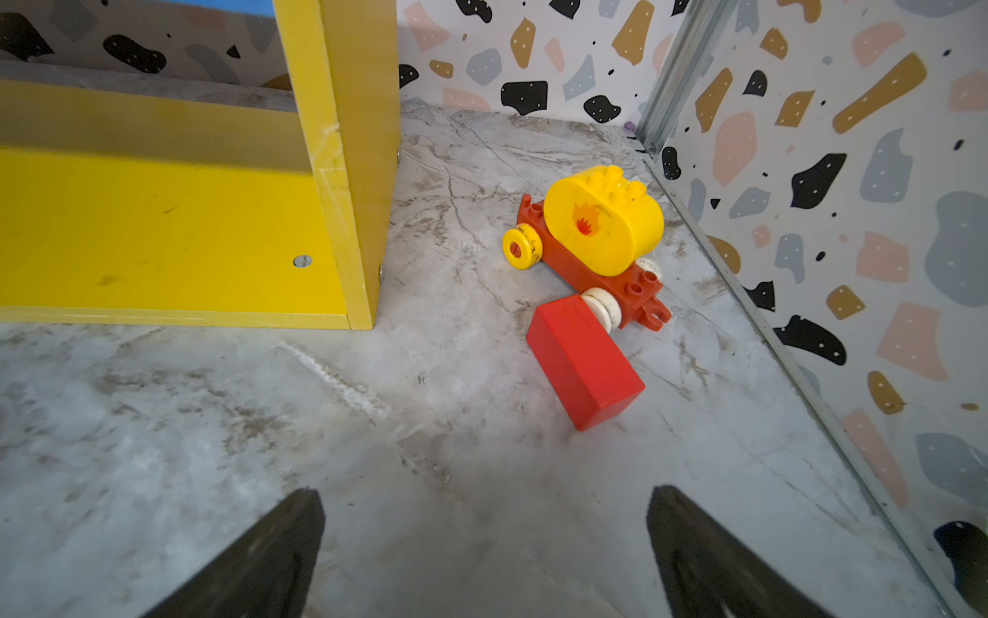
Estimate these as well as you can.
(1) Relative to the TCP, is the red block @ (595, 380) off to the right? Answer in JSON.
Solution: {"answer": true}
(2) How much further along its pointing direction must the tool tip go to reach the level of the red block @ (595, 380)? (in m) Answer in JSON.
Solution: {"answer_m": 0.068}
